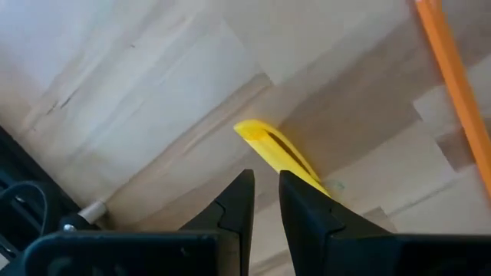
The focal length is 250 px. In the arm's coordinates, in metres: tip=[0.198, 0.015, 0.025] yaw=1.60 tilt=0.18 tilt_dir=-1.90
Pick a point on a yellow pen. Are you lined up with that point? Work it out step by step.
Yellow pen: pixel (276, 148)
Where the gripper would land: (274, 162)
Gap right in the image ≈ 0.001 m
Gap up in the image ≈ 0.008 m
Image right, in the arm's axes = (cos(yaw), sin(yaw)) = (cos(1.60), sin(1.60)) = (-0.029, 1.000)
Image up, in the arm's axes = (-sin(yaw), cos(yaw)) = (-1.000, -0.029)
Move = gap right × image right + gap up × image up = 0.001 × (-0.029, 1.000) + 0.008 × (-1.000, -0.029) = (-0.008, 0.001) m
New position = tip + move = (0.198, 0.015) + (-0.008, 0.001) = (0.190, 0.016) m
Length of the move = √((-0.008)² + 0.001²) = 0.008 m
Lined up (within 0.02 m)? 0.008 < 0.02, so yes
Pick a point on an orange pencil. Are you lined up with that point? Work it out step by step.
Orange pencil: pixel (453, 73)
Where the gripper would land: (274, 162)
Gap right in the image ≈ 0.076 m
Gap up in the image ≈ 0.047 m
Image right, in the arm's axes = (cos(yaw), sin(yaw)) = (cos(1.60), sin(1.60)) = (-0.029, 1.000)
Image up, in the arm's axes = (-sin(yaw), cos(yaw)) = (-1.000, -0.029)
Move = gap right × image right + gap up × image up = 0.076 × (-0.029, 1.000) + 0.047 × (-1.000, -0.029) = (-0.049, 0.075) m
New position = tip + move = (0.198, 0.015) + (-0.049, 0.075) = (0.149, 0.090) m
Length of the move = √((-0.049)² + 0.075²) = 0.090 m
Lined up (within 0.02 m)? 0.090 ≥ 0.02, so no
